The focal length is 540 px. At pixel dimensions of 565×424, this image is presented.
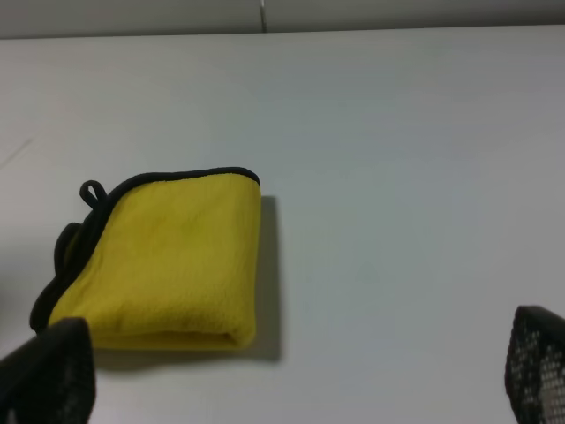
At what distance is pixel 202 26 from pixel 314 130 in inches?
9.12

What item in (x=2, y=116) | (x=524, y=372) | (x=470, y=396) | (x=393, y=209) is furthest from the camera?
(x=2, y=116)

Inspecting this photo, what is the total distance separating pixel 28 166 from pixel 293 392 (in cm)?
34.5

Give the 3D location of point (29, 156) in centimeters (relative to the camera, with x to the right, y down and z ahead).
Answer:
(-25.3, -5.5, 53.9)

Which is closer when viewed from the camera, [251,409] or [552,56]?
[251,409]

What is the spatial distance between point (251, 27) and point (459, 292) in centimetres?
41.9

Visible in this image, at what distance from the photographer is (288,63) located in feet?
2.012

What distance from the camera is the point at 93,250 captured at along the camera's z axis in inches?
16.55

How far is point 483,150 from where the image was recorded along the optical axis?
509mm

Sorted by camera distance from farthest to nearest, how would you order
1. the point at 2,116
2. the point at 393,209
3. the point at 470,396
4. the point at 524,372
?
1. the point at 2,116
2. the point at 393,209
3. the point at 470,396
4. the point at 524,372

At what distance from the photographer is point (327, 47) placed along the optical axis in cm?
62.7

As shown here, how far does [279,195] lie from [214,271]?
0.413 ft

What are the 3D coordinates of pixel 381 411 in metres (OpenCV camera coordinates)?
(0.065, 0.133, 0.362)

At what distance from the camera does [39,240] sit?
1.546ft

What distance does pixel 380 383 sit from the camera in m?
0.374

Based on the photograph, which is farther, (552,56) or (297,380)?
(552,56)

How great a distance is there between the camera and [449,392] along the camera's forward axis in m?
0.368

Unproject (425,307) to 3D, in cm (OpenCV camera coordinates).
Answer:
(10.6, 7.2, 40.8)

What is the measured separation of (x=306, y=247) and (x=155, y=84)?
28.1cm

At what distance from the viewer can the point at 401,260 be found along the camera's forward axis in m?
0.436

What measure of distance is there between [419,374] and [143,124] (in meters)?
0.364

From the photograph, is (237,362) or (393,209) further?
(393,209)

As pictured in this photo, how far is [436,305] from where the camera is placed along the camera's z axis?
0.409 m
